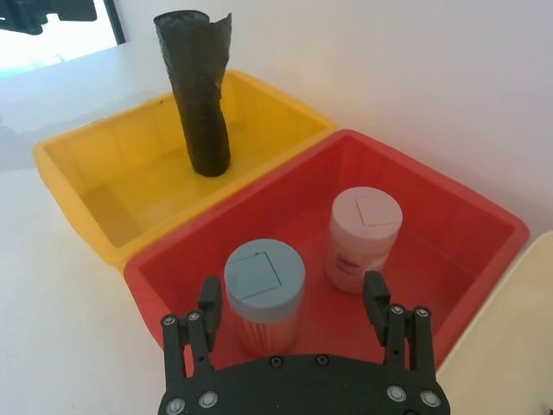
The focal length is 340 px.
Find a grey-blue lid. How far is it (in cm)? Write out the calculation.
Location: (263, 268)
Edges: (264, 239), (264, 322)
Size in the image = 322 - 239 = 83 px
Actual size ≈ 5.0 cm
Depth = focal length * actual size / size in the image = 340 * 5.0 / 83 = 20.5 cm
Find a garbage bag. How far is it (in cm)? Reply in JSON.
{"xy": [194, 43], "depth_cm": 27.6}
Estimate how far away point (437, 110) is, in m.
0.332
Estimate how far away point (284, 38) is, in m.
0.433
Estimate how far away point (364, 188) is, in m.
0.254
